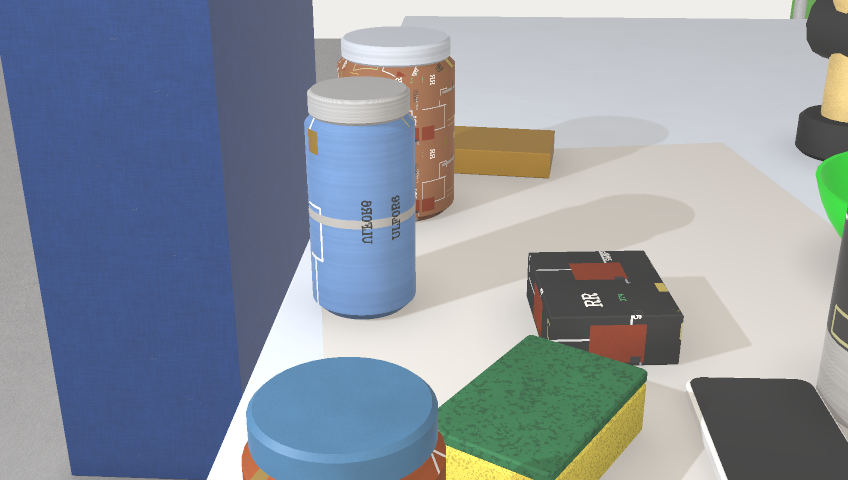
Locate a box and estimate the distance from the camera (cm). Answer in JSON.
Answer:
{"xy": [503, 151], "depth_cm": 84.9}

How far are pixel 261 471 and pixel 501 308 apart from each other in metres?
0.317

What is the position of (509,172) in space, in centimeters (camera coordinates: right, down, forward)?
(7.4, -5.8, 85.5)

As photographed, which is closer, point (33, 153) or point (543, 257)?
point (543, 257)

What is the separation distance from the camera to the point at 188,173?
1.456 meters

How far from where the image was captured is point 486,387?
470 millimetres

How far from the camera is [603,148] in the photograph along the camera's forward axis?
93.0 centimetres

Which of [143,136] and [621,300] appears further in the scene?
[143,136]

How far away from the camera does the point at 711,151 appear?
92.0 centimetres

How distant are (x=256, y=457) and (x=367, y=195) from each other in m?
0.269

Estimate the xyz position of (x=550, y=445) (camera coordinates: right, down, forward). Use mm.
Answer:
(55, 89, 426)

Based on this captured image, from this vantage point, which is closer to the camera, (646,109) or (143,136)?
(646,109)

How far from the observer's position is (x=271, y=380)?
13.74 inches

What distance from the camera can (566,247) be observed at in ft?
2.341

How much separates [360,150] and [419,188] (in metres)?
0.185

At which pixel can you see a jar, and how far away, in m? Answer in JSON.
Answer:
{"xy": [361, 195], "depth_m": 0.573}

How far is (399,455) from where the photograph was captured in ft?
1.030

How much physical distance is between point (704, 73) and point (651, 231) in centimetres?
53.5

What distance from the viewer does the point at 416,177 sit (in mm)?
740
